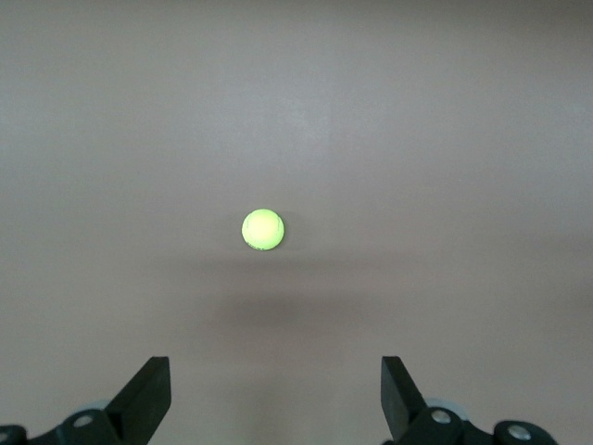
- the yellow-green tennis ball width, estimated: 66 millimeters
- depth at the yellow-green tennis ball: 560 millimeters
